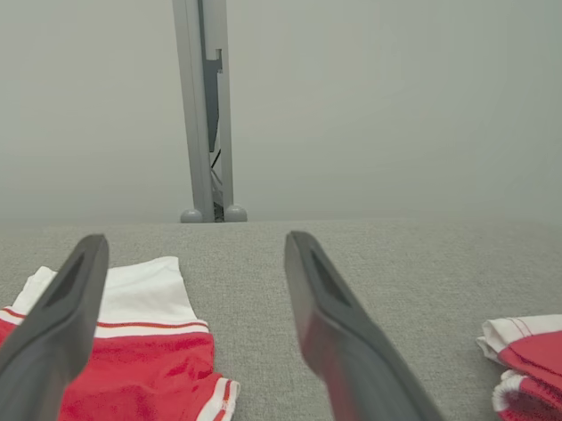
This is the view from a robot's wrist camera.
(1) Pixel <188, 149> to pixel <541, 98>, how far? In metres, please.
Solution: 0.53
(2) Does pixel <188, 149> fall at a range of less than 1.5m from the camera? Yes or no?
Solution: yes
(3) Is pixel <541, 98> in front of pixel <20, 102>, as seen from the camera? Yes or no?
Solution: no
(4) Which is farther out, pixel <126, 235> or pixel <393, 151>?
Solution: pixel <393, 151>
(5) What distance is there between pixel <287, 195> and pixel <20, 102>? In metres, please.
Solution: 0.46
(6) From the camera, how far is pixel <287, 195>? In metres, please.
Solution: 0.77
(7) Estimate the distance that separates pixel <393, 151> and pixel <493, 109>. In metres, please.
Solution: 0.15
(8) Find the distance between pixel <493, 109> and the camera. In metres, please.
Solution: 0.72
